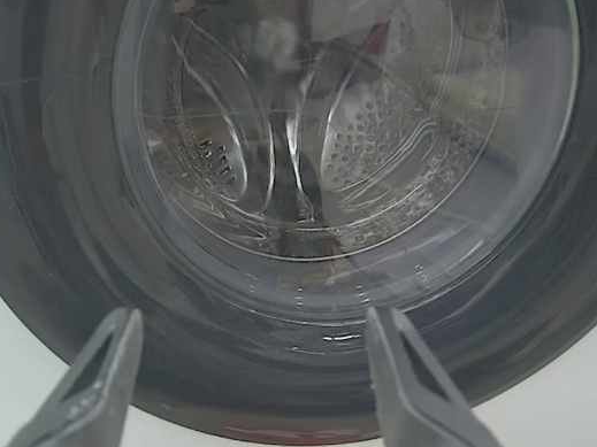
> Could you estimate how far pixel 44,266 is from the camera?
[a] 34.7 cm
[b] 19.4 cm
[a]
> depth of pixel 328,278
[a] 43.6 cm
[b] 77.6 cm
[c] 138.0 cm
[a]
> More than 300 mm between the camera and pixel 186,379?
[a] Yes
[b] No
[a]
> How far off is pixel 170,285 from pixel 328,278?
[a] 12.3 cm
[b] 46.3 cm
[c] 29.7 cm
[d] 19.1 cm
[a]
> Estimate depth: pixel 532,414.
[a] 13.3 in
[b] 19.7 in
[b]
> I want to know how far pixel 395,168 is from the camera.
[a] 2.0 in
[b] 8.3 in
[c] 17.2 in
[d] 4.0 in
[c]
